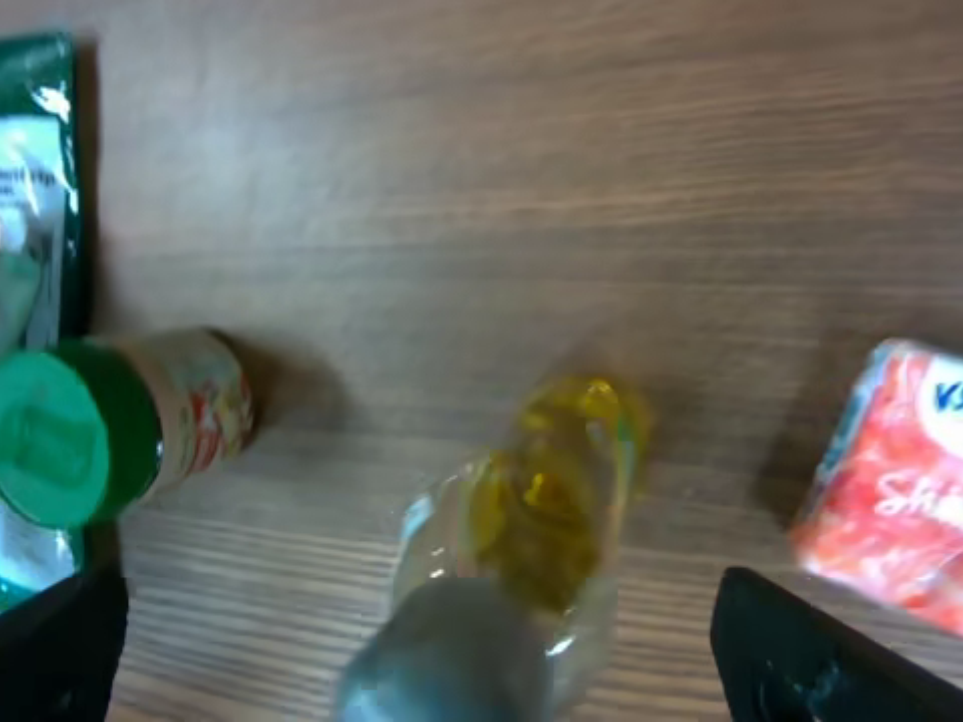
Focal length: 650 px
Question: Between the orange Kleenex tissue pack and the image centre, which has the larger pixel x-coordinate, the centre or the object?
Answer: the object

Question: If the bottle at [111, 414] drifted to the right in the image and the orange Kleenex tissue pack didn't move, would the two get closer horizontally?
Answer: yes

